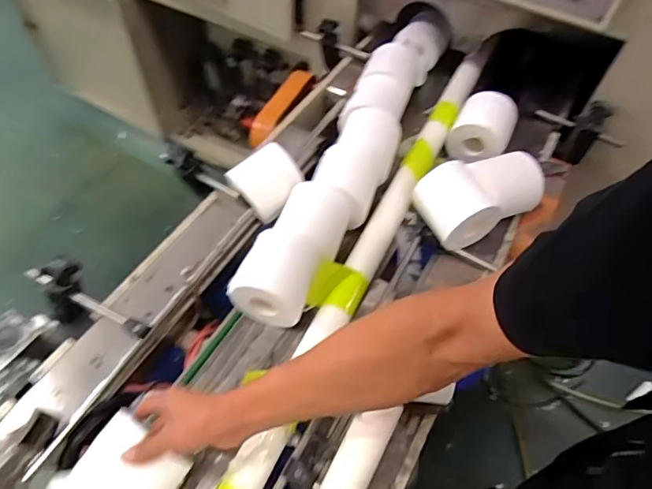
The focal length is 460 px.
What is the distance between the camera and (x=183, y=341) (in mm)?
729

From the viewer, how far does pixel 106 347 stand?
0.645 meters

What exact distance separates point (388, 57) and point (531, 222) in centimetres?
44.1

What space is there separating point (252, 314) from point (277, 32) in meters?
0.748

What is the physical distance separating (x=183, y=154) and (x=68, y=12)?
1.064 metres

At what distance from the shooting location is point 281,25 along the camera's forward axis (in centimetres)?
107.8

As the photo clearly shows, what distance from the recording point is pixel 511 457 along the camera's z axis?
1.275 m

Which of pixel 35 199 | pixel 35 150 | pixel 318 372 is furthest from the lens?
pixel 35 150

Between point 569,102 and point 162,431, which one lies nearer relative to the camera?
point 162,431

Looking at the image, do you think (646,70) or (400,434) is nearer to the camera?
(400,434)

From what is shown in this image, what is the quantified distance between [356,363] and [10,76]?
74.53 inches

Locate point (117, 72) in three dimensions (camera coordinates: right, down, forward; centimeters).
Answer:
(-72.3, -59.3, 159.2)

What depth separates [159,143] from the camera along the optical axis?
1773 mm

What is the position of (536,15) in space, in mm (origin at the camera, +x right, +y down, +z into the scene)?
(386, -420, 844)

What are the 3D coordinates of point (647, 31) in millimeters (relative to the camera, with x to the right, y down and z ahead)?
(567, -374, 811)

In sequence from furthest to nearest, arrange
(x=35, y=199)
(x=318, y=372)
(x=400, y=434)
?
(x=35, y=199)
(x=400, y=434)
(x=318, y=372)

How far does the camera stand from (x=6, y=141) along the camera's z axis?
5.665 ft

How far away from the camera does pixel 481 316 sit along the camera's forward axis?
0.355 meters

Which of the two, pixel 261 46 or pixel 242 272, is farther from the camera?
pixel 261 46

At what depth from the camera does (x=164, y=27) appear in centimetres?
141.6

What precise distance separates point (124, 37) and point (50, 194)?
0.580m

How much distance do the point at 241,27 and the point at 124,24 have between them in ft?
1.551

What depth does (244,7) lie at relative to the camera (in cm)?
107.0
